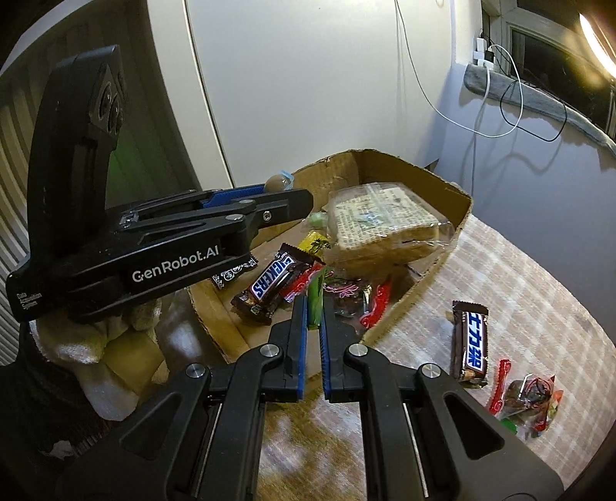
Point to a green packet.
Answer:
(316, 296)

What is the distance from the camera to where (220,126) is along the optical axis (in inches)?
9.11

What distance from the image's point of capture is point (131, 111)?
0.230 meters

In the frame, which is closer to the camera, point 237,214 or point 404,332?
point 237,214

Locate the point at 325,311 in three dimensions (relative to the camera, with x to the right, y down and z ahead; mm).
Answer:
(8, 31, 105)

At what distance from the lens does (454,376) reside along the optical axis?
0.136m

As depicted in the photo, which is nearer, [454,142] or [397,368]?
[397,368]

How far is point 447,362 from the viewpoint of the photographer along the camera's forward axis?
15.5 centimetres

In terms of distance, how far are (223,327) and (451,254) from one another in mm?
237

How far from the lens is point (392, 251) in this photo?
0.162 meters

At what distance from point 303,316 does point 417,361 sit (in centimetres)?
12.4

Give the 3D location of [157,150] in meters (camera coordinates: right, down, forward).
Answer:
(-0.233, -0.144, 0.291)

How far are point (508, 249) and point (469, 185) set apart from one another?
1.545 ft

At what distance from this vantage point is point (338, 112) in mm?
321

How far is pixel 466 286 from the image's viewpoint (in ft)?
0.652

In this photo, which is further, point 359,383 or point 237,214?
point 237,214

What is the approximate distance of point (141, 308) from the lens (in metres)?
0.096

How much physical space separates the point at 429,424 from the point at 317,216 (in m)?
0.245
